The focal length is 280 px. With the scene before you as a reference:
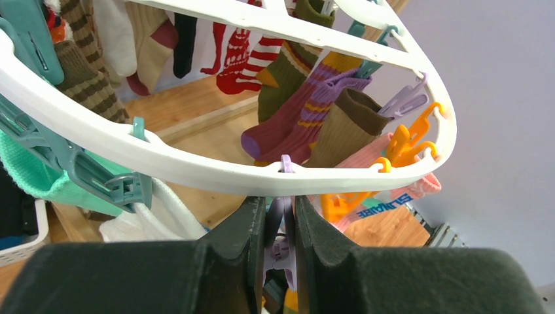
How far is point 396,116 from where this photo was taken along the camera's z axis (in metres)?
0.27

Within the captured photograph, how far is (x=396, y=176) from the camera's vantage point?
165mm

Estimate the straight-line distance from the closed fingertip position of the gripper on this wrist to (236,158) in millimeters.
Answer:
530

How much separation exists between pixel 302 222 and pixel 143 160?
0.07m

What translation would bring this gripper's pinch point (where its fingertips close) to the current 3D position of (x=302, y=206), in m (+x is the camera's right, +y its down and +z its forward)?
(0.009, 0.000, -0.035)

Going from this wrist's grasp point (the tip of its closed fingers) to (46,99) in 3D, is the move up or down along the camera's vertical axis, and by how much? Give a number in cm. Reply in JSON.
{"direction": "up", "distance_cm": 4.1}

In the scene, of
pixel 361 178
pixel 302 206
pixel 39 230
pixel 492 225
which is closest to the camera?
pixel 302 206

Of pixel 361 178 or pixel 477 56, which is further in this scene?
pixel 477 56

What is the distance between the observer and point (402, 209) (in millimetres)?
785

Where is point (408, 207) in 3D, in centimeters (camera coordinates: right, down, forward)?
(37.2, 13.9, 83.0)

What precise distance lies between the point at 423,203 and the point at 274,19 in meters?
0.80

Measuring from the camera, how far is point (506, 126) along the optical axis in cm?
58.8

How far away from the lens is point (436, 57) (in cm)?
62.3

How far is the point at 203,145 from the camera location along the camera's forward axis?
0.65 meters

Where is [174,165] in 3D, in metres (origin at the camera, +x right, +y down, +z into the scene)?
(-0.043, 0.002, 0.111)

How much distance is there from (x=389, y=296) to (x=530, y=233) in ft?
2.83

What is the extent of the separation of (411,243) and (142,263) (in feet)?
2.68

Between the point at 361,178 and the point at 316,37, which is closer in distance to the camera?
the point at 361,178

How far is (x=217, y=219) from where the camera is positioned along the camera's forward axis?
1.886ft

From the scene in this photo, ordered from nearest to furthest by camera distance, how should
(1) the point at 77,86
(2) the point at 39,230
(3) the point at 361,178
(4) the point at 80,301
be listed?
(4) the point at 80,301
(3) the point at 361,178
(1) the point at 77,86
(2) the point at 39,230

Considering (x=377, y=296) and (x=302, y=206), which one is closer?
(x=377, y=296)

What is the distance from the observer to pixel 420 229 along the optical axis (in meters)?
0.77

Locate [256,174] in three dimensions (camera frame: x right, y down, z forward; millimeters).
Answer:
(-11, 6, 120)

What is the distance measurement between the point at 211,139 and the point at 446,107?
0.53 m

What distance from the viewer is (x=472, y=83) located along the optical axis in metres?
0.60

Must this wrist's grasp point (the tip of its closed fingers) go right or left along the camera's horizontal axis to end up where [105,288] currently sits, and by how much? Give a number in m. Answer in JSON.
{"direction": "left", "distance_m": 0.019}

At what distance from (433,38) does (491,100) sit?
180 millimetres
